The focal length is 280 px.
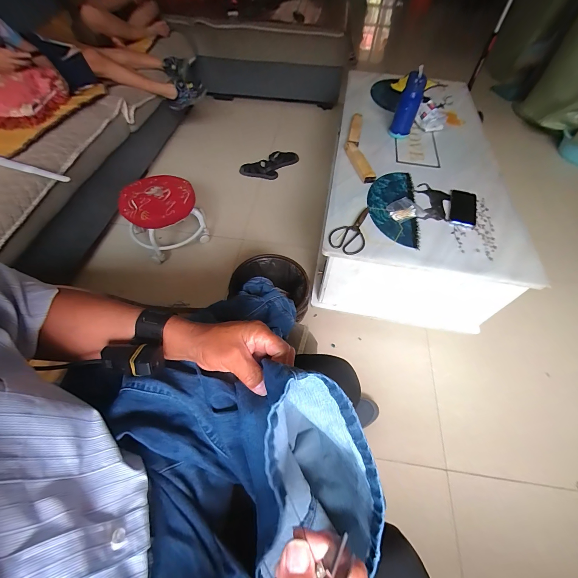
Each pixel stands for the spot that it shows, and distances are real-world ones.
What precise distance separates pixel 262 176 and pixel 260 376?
4.798 ft

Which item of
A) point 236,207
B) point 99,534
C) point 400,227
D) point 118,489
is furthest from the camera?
point 236,207

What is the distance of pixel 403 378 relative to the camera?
3.285ft

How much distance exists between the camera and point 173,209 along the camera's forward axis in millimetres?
1067

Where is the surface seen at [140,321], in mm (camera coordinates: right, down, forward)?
(-185, 40, 346)

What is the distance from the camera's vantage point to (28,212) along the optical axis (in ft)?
2.856

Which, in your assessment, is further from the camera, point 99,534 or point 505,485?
point 505,485

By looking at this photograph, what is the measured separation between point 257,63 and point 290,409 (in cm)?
221.5

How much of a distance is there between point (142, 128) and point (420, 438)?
70.61 inches

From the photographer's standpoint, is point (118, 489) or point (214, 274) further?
point (214, 274)

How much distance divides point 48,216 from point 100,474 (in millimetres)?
1054

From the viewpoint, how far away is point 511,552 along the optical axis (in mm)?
746

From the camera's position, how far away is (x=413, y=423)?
3.037ft

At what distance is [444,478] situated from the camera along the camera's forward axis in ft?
2.706

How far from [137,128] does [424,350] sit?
163.7cm

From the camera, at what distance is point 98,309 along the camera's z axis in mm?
347

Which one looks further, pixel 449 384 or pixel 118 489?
pixel 449 384

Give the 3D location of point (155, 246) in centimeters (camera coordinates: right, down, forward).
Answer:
(-54.8, -17.5, 113.9)

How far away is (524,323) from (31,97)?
2.061 metres

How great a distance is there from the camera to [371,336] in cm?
105.6

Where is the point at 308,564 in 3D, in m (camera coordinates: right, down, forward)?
(0.014, 0.202, 0.203)

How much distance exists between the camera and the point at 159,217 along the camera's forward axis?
1.041m

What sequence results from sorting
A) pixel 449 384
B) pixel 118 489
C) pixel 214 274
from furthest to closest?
1. pixel 214 274
2. pixel 449 384
3. pixel 118 489
